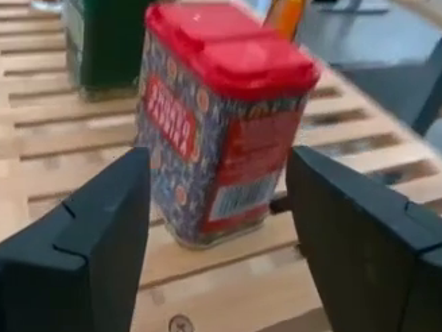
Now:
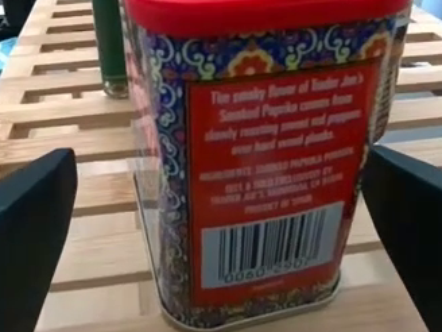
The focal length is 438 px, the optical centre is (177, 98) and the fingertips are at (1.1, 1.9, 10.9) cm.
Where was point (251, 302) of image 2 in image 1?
[228, 228]
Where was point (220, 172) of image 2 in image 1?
[235, 159]
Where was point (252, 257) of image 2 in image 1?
[236, 201]
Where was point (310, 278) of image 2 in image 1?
[256, 212]
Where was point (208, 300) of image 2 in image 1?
[209, 228]
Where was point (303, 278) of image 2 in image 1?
[254, 212]
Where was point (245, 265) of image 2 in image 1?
[232, 206]
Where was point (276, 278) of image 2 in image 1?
[243, 213]
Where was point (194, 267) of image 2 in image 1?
[208, 210]
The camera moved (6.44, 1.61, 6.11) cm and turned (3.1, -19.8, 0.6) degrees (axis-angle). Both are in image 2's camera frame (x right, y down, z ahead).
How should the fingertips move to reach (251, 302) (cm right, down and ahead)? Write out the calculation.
In image 1: (228, 228)
Lens distortion: small
With the camera's turn undone = (228, 228) rotated by (-3.1, 19.8, -0.6) degrees = (399, 269)
Parallax in x = 399 - 251 = 148 px
Pixels from centre = 399 - 177 = 222 px
Depth = (focal length · move right - pixels from centre · move ahead) / parallax = (438 · 6.44 - 222 · 6.11) / 148 = (2820.72 - 1356.42) / 148 = 1464.3 / 148 = 9.9 cm
Right of the camera = (x - centre x) · depth / focal length = (251 - 177) · 9.9 / 438 = 1.7 cm
Down from the camera = (y - centre y) · depth / focal length = (302 - 98) · 9.9 / 438 = 4.6 cm
From the fingertips = (right, down, depth) - fingertips = (1.7, 4.6, 9.9) - (1.1, 1.9, 10.9) = (0.6, 2.7, -1.0) cm
Between the fingers? no
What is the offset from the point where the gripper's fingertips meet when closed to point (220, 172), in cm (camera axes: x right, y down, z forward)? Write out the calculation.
In image 1: (235, 159)
Lens distortion: small
With the camera's turn undone = (235, 159) rotated by (-3.1, 19.8, -0.6) degrees = (406, 191)
Parallax in x = 406 - 220 = 186 px
Pixels from centre = 406 - 177 = 229 px
Depth = (focal length · move right - pixels from centre · move ahead) / parallax = (438 · 6.44 - 229 · 6.11) / 186 = (2820.72 - 1399.19) / 186 = 1421.53 / 186 = 7.6 cm
Right of the camera = (x - centre x) · depth / focal length = (220 - 177) · 7.6 / 438 = 0.7 cm
Down from the camera = (y - centre y) · depth / focal length = (172 - 98) · 7.6 / 438 = 1.3 cm
From the fingertips = (right, down, depth) - fingertips = (0.7, 1.3, 7.6) - (1.1, 1.9, 10.9) = (-0.4, -0.6, -3.3) cm
Between the fingers? maybe
